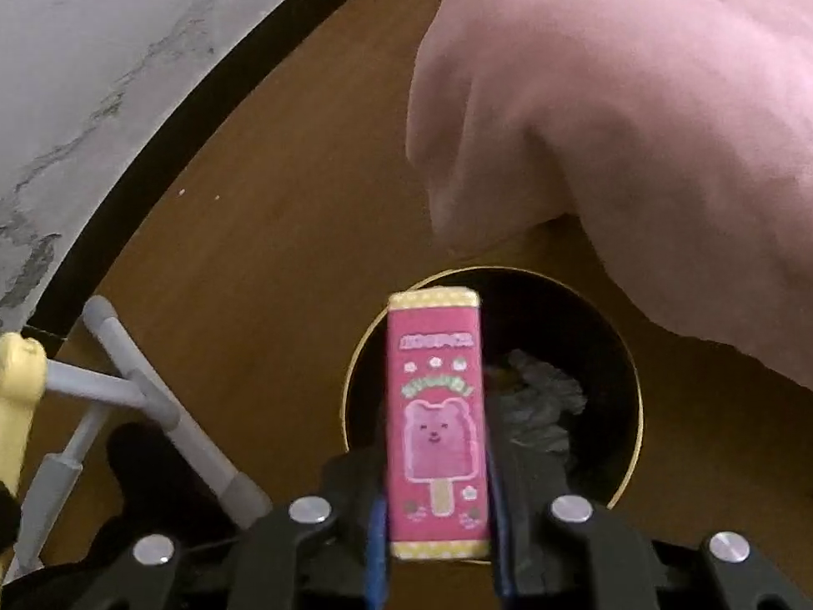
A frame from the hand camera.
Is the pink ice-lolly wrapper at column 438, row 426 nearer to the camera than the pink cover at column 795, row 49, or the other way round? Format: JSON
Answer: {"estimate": "pink ice-lolly wrapper"}
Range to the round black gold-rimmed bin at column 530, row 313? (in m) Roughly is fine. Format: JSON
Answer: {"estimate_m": 0.48}
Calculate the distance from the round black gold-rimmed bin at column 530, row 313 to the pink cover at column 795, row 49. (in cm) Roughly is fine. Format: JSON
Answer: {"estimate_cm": 33}
